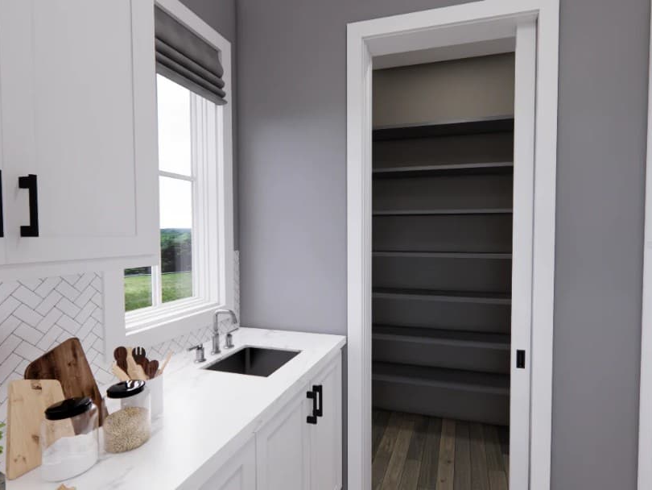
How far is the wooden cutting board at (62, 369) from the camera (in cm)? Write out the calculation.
Edges: (27, 365), (107, 414)
Physical size across the line of sight ≈ 22.8 cm
Apparent size = √((107 − 27)² + (414 − 365)²) = 94 px
Focal length ≈ 370 px
Distance from the camera = focal length × physical size ÷ apparent size = 370 × 22.8 ÷ 94 = 89.7 cm
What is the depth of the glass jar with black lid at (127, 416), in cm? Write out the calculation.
Edges: (127, 380), (127, 452)
Physical size across the line of sight ≈ 17.4 cm
Apparent size = 452 − 380 = 72 px
Distance from the camera = focal length × physical size ÷ apparent size = 370 × 17.4 ÷ 72 = 89.4 cm
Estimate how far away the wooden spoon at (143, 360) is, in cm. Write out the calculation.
Edges: (135, 347), (151, 378)
Physical size across the line of sight ≈ 9.8 cm
Apparent size = √((151 − 135)² + (378 − 347)²) = 35 px
Distance from the camera = focal length × physical size ÷ apparent size = 370 × 9.8 ÷ 35 = 103.6 cm
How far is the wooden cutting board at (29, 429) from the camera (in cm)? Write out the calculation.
Edges: (19, 379), (15, 479)
Physical size across the line of sight ≈ 21.0 cm
Apparent size = √((19 − 15)² + (479 − 379)²) = 100 px
Distance from the camera = focal length × physical size ÷ apparent size = 370 × 21.0 ÷ 100 = 77.7 cm
